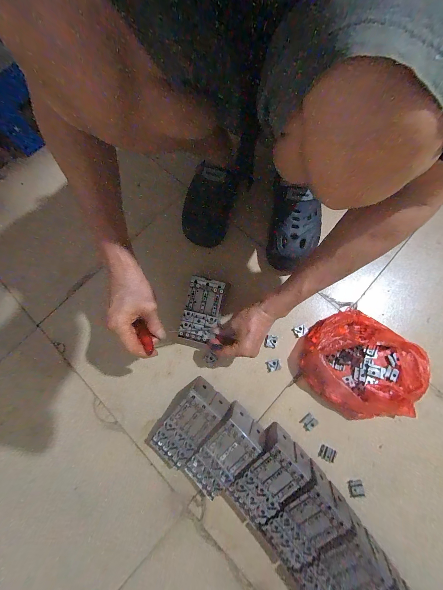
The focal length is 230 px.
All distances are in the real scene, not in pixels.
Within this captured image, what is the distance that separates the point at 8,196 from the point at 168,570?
908 millimetres

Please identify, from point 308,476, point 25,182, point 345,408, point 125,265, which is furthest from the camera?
point 25,182

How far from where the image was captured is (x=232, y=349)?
405mm

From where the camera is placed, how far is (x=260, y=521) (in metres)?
0.39

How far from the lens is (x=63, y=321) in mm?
524

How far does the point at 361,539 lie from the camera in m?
0.36

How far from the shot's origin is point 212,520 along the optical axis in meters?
0.42

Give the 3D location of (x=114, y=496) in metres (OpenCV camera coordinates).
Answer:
(-0.209, 0.393, 0.447)

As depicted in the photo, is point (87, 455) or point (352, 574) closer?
point (352, 574)

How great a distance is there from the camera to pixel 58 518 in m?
0.44

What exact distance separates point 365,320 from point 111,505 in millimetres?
622

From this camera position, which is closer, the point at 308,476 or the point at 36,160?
the point at 308,476

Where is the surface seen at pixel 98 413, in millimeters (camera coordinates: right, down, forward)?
(-258, 248, 480)

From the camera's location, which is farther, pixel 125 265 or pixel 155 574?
pixel 155 574

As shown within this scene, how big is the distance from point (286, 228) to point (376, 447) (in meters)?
0.47

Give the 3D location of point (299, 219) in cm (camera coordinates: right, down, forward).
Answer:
(16.7, -16.3, 48.9)

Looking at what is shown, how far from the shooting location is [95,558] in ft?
1.36

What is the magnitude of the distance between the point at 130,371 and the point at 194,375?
0.467 feet

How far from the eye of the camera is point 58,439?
0.48 m

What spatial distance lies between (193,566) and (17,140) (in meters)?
1.03

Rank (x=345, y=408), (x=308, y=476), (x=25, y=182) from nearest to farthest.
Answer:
1. (x=308, y=476)
2. (x=345, y=408)
3. (x=25, y=182)

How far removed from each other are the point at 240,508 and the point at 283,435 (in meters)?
0.14

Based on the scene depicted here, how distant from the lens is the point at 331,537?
0.37 m
